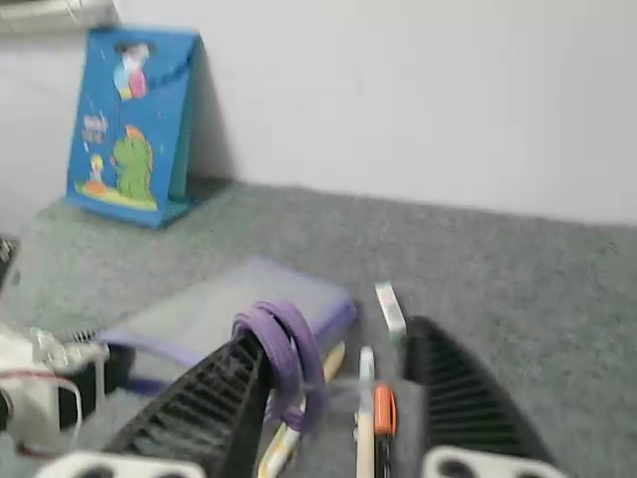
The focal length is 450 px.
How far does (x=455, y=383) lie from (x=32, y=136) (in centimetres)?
101.1

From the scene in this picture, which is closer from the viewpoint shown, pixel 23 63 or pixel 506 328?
pixel 506 328

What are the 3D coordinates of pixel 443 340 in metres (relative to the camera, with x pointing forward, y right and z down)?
(0.111, 0.028, 0.025)

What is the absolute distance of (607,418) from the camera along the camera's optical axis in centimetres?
31.7

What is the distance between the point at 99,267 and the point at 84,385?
0.338m

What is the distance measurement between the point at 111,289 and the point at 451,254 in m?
0.380

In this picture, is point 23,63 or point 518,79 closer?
point 518,79

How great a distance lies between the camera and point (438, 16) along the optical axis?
1.476ft

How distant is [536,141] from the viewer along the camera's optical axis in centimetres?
47.4

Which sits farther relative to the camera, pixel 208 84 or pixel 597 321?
pixel 208 84

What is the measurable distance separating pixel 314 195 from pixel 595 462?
0.440 meters

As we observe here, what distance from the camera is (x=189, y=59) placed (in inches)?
22.82

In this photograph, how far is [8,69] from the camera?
79.2 centimetres

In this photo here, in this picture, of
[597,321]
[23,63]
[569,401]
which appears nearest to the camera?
[569,401]

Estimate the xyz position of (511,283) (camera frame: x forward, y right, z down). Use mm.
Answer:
(437, 177, 43)

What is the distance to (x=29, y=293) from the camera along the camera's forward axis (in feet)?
1.711

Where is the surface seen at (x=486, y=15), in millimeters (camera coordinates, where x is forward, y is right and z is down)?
(432, 151, -214)

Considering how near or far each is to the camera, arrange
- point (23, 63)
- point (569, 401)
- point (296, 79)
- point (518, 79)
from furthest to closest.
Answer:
point (23, 63) → point (296, 79) → point (518, 79) → point (569, 401)

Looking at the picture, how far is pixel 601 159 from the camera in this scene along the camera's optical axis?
45.6 centimetres

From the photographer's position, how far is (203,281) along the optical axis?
50.0cm

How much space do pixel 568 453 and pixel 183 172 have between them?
0.534m

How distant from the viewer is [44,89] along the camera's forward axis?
0.778 metres

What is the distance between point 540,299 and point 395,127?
252 mm
